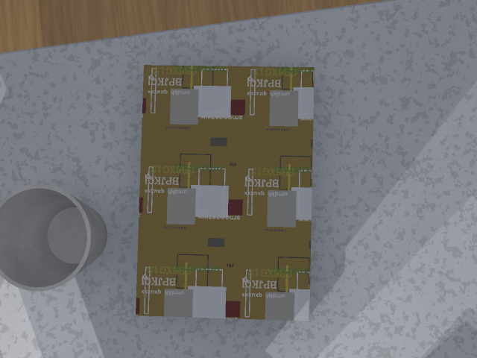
### Tell me the distance from the viewpoint to the spot at (201, 116).
About 0.632 meters

### How far from the camera would you say the book located at (226, 192) is?
About 0.627 meters

### How far do you reckon the cup located at (47, 237) is from the book located at (226, 192)?
About 0.168 meters

### What's the depth of the cup located at (47, 237) in this frame?
About 0.655 meters

### Tell me the distance between the spot at (364, 243) and the spot at (201, 116).
About 0.181 meters

### What distance separates the spot at (243, 271) from the camera?
About 0.623 meters

### Need depth of the spot at (236, 312) from the camera.
About 0.621 meters

### Roughly how far is the spot at (150, 21) from the spot at (223, 98) in the actual scene?
About 0.719 meters

